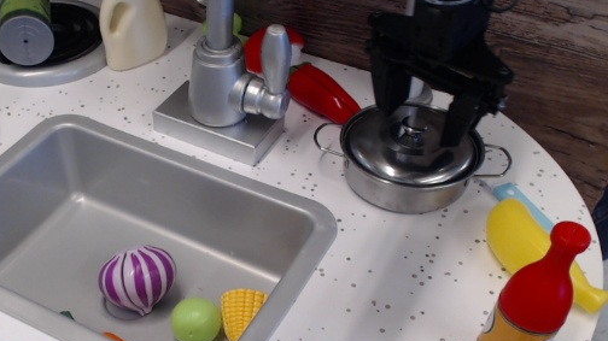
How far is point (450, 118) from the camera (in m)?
0.468
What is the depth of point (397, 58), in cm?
48.2
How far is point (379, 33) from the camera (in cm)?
48.5
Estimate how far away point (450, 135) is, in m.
0.480
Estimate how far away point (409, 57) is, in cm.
47.9
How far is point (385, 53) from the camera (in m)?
0.478
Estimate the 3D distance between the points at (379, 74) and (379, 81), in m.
0.006
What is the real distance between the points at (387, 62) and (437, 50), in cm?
4.1
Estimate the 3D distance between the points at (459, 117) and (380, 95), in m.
0.063
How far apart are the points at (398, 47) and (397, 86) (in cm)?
3.0
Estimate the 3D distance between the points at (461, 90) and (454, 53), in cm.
2.4
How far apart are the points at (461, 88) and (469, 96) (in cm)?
1.2
